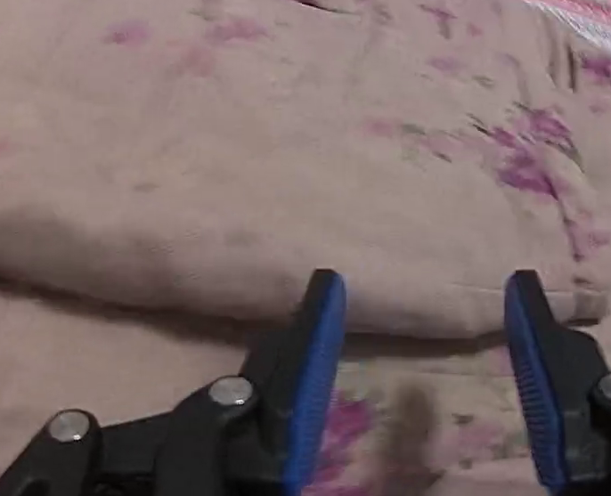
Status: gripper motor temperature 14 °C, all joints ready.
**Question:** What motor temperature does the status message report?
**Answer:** The gripper motor temperature is 14 °C.

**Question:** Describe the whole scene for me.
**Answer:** A two-fingered gripper is held open over soft, pale pinkish fabric with a floral print in pink and purple. The fabric looks folded or layered, with a rounded edge running across the picture. A bit of something shiny and clear-looking shows in the top right corner.

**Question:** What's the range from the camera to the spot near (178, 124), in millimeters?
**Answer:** 168 millimeters.

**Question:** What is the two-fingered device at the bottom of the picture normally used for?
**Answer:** Gripping and picking up objects

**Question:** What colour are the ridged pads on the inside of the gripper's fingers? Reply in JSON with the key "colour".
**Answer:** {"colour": "blue"}

